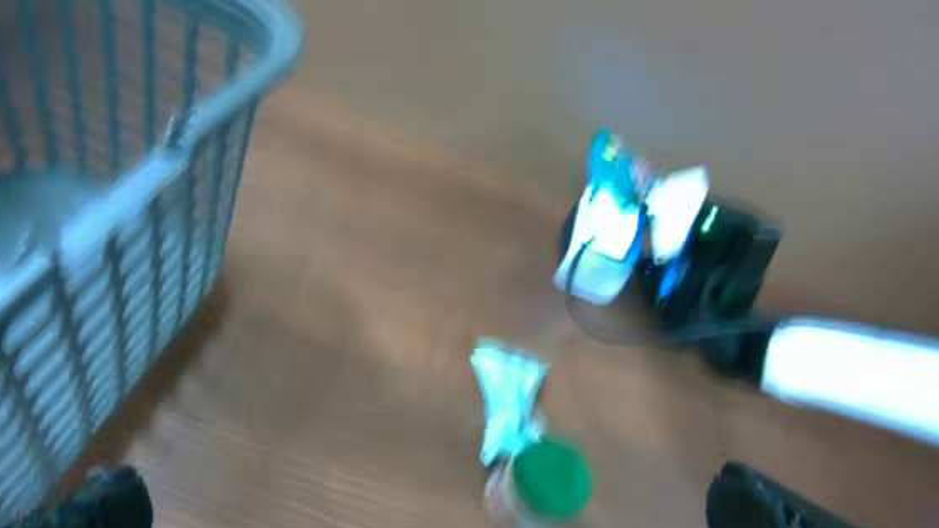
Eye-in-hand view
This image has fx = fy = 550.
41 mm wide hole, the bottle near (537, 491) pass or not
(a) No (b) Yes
(a) No
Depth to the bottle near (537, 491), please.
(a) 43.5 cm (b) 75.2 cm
(a) 43.5 cm
